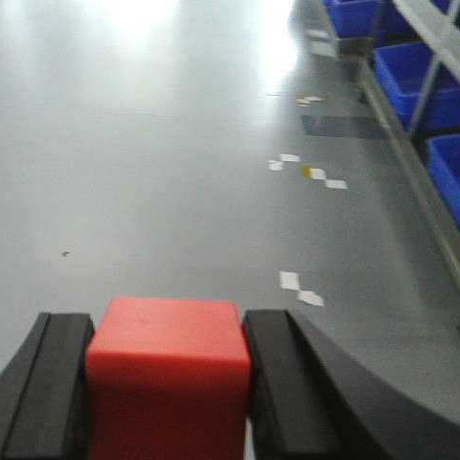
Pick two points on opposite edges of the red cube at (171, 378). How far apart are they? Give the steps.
Real size ≈ 3.6 cm
Opposite edges: (87, 378), (249, 378)
Size in the image = 249 - 87 = 162 px
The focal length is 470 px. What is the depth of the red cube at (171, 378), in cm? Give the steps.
Depth = focal length · real size / size in the image = 470 · 3.6 / 162 = 10.4 cm
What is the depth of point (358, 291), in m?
1.400
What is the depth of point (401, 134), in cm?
173.4
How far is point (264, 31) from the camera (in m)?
2.941
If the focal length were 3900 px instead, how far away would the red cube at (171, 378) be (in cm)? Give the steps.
Depth = focal length · real size / size in the image = 3900 · 3.6 / 162 = 86.7 cm
